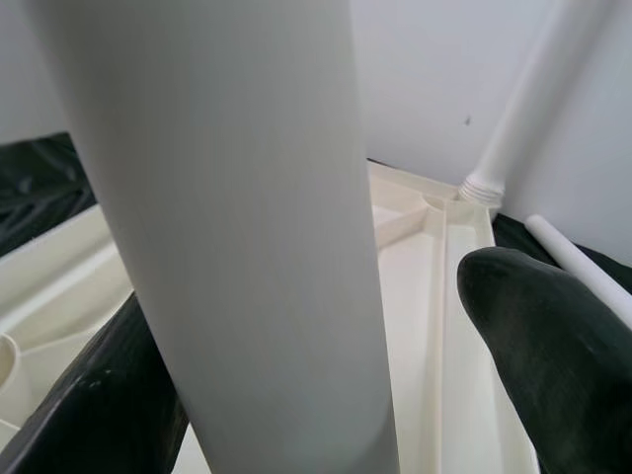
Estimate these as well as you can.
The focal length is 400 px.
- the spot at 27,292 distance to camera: 24.4 centimetres
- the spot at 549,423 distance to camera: 6.7 centimetres
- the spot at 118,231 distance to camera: 5.6 centimetres
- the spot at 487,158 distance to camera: 49.8 centimetres
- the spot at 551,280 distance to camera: 7.4 centimetres
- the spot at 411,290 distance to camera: 34.4 centimetres
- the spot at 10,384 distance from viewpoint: 19.1 centimetres
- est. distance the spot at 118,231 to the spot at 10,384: 19.4 centimetres
